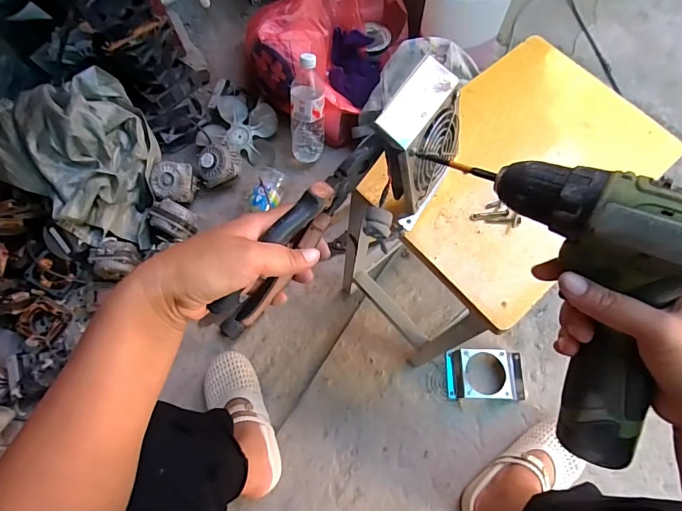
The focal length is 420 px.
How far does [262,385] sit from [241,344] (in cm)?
9.4

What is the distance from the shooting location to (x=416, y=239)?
1.451ft

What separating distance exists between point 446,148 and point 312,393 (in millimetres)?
580

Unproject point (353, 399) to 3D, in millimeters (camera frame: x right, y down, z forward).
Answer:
(24, 277, 813)

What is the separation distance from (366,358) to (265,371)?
0.664 feet

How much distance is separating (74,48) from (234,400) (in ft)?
2.716

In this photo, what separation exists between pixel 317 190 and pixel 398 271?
23.23 inches

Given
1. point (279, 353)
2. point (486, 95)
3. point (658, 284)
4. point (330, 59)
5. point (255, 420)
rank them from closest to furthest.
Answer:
point (658, 284), point (486, 95), point (255, 420), point (279, 353), point (330, 59)

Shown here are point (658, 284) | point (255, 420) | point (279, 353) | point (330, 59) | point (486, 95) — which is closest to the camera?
point (658, 284)

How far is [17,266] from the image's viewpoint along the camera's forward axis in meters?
0.851

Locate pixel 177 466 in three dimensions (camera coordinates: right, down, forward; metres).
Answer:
(-0.140, 0.181, 0.363)

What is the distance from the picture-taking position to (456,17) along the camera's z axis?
2.873 ft

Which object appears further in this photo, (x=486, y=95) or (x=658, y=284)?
(x=486, y=95)

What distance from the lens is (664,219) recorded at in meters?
0.237

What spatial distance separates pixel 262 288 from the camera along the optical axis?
0.361 metres

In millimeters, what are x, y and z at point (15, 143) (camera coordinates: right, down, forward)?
(-589, -202, 766)

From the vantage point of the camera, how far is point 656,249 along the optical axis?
9.57 inches

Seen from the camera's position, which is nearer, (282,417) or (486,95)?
(486,95)

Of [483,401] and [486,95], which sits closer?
[486,95]

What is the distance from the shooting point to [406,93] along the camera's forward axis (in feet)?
1.118

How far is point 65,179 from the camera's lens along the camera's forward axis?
78.1 cm

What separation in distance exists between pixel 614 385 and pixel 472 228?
0.210m

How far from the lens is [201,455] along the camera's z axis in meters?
0.405
